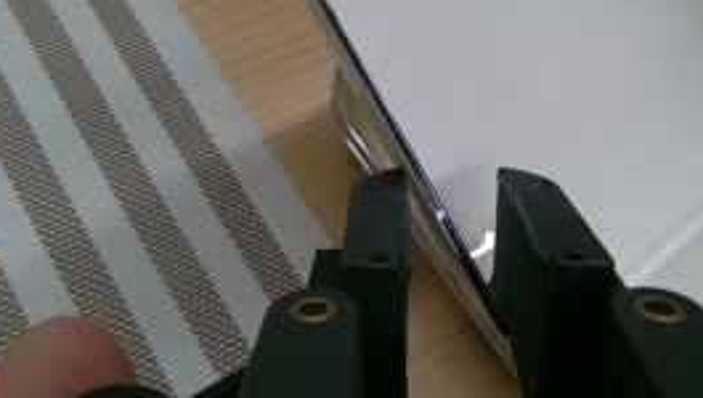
distance camera pixel (141, 14)
Tell me briefly. Answer: Approximately 0.207 m.
For this image, is pixel (470, 330) less than 0.09 m away from the camera? Return a boolean. Answer: false
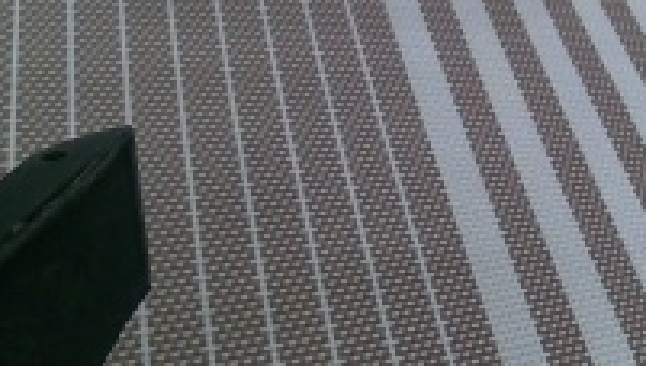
distance camera pixel (191, 303)
Tell me briefly. Answer: Approximately 0.156 m.
For this image, is pixel (396, 235) less than 0.3 m away from the camera? Return a boolean. Answer: true
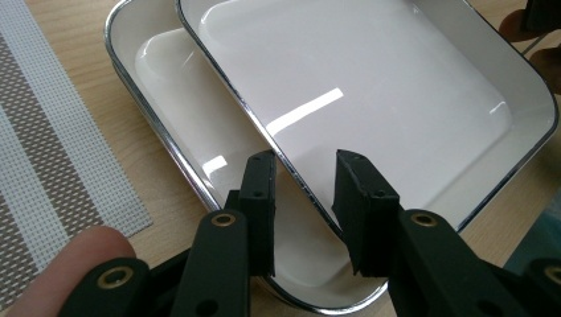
distance camera pixel (294, 93)
Tell me briefly. Answer: Approximately 0.149 m.
For this image, is pixel (475, 71) less than 0.13 m away from the camera? Return a boolean. Answer: false
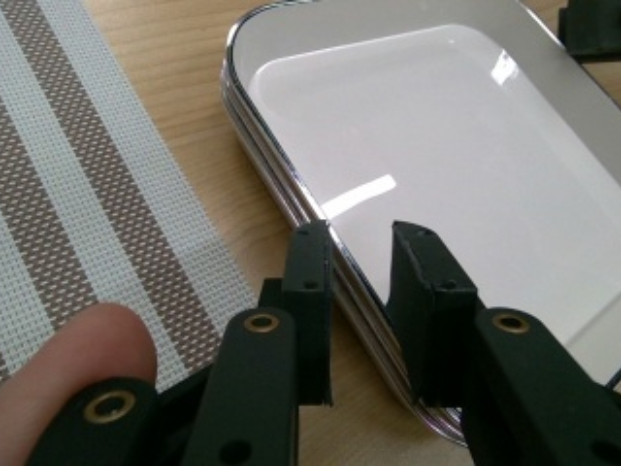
distance camera pixel (511, 204)
Tell me briefly. Answer: Approximately 0.169 m.
For this image, is pixel (439, 160) less than 0.1 m away from the camera? Return a boolean. Answer: false
